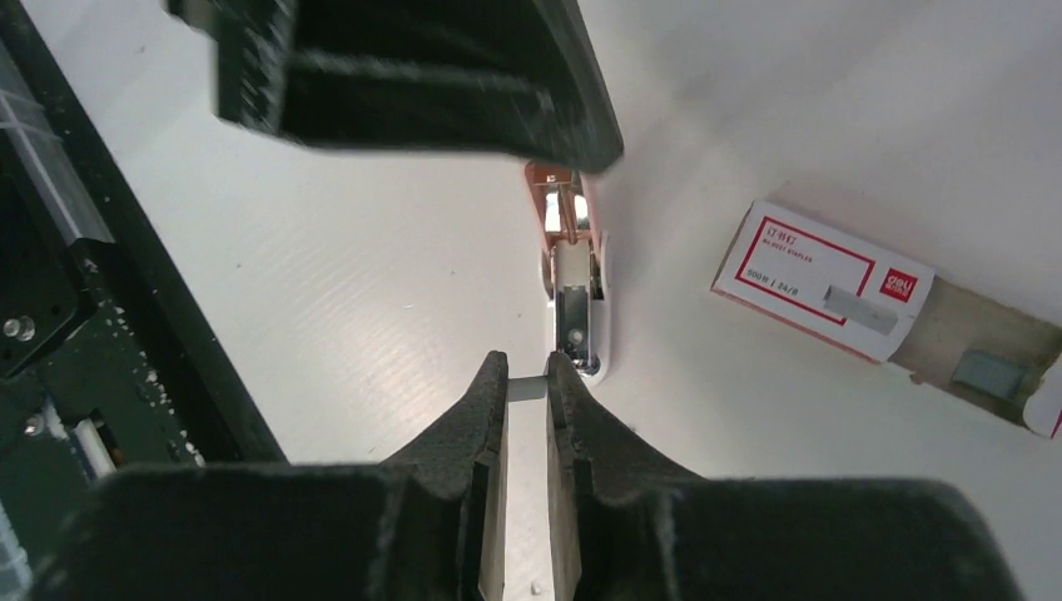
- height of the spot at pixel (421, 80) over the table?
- 137 millimetres
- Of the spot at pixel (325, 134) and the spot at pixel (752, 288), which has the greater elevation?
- the spot at pixel (325, 134)
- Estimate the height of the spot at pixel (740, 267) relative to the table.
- 17 millimetres
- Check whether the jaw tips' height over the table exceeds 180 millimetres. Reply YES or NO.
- NO
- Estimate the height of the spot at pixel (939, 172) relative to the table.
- 0 millimetres
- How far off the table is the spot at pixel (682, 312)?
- 0 millimetres
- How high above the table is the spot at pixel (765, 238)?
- 18 millimetres
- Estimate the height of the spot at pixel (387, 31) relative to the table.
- 147 millimetres
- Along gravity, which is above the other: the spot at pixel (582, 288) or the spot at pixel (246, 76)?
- the spot at pixel (246, 76)
